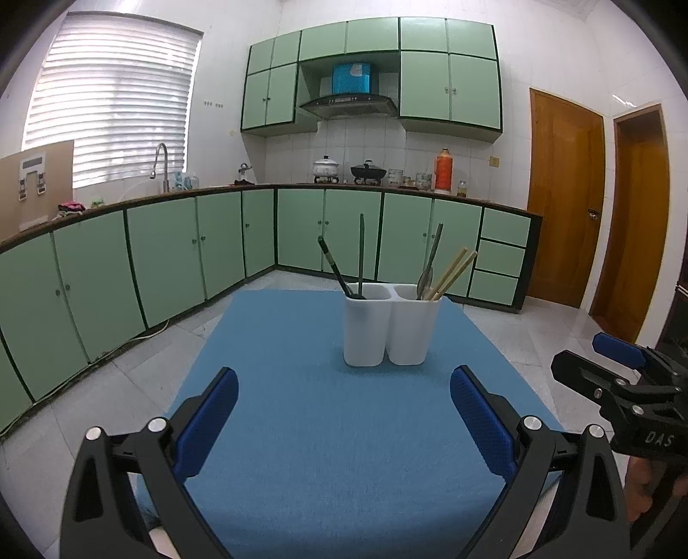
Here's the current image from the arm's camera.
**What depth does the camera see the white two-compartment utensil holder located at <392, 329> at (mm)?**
410 mm.

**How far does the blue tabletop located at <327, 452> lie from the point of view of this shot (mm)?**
270 mm.

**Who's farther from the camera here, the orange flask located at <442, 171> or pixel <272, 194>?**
Pixel <272, 194>.

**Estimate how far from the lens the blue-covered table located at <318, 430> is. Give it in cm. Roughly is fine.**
30 cm.

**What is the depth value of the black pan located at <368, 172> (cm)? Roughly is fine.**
198 cm.

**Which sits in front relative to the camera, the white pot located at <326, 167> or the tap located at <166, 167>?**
The tap.

